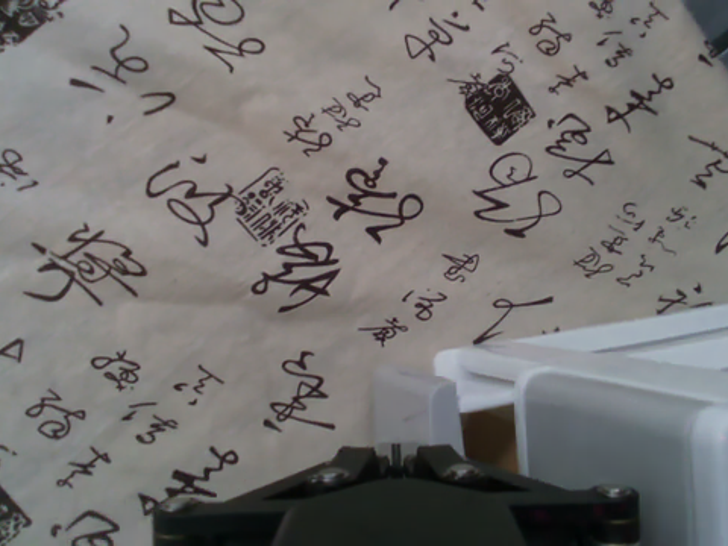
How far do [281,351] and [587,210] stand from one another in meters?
0.18

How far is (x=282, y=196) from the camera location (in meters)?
0.33

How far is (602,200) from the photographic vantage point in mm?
366

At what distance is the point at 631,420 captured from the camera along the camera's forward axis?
0.579ft

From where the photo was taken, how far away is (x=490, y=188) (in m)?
0.35

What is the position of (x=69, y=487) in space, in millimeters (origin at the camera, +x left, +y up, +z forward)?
(125, -91, 302)

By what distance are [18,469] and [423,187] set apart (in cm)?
21.9

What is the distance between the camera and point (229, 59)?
324 mm

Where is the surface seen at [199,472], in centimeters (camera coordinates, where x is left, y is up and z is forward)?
(7.3, -8.9, 31.5)

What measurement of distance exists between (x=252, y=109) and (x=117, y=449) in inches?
6.44

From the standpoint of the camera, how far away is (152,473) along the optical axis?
310 millimetres

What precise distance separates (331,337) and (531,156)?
0.14 metres

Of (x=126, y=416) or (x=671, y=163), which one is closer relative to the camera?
(x=126, y=416)

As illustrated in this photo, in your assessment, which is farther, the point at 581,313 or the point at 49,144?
the point at 581,313

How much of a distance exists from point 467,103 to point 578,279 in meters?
0.11

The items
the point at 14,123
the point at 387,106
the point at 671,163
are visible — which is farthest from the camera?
the point at 671,163

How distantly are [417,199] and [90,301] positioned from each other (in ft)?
0.52

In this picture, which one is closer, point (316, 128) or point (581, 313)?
point (316, 128)

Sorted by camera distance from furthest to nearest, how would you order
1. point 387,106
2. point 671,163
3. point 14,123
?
point 671,163 → point 387,106 → point 14,123

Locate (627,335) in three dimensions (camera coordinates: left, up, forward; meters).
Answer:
(-0.137, -0.033, 0.348)

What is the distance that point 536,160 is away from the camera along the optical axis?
0.36 meters

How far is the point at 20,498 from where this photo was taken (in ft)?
0.98

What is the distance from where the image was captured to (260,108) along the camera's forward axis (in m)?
0.33
